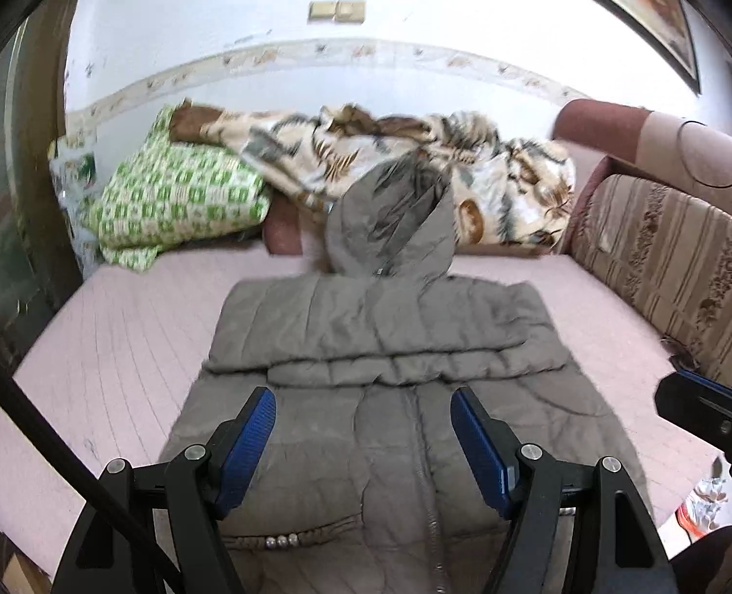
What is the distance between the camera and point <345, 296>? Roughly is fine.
41 centimeters
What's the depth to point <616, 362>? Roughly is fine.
38 centimeters
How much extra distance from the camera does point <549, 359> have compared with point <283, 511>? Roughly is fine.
15 centimeters
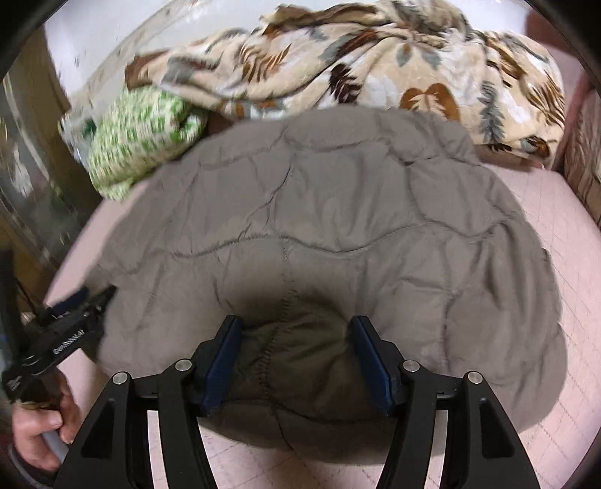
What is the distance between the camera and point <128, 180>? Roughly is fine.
51 centimeters
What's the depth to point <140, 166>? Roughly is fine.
46 centimeters
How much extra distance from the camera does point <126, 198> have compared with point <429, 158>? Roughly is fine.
35 centimeters
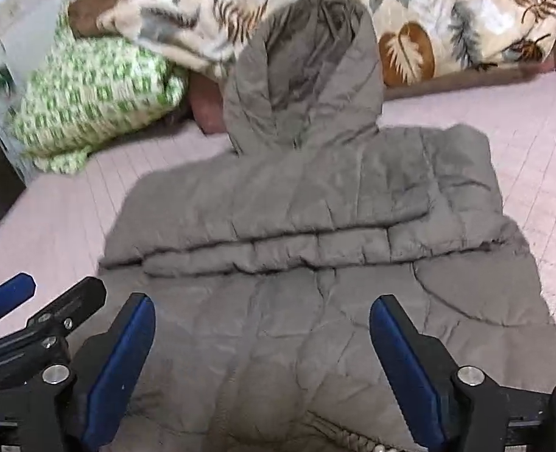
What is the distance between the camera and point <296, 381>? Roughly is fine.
28 centimeters
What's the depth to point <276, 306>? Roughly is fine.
35 centimeters
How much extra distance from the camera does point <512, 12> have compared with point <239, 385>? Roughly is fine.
23 centimeters
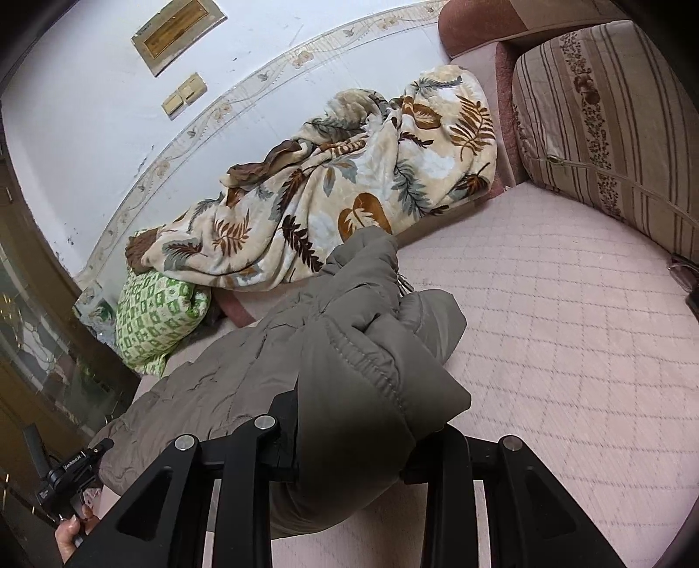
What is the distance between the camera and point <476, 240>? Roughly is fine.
43 centimeters
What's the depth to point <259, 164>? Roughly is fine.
62 centimeters
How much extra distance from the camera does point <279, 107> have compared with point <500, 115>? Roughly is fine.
22 centimeters
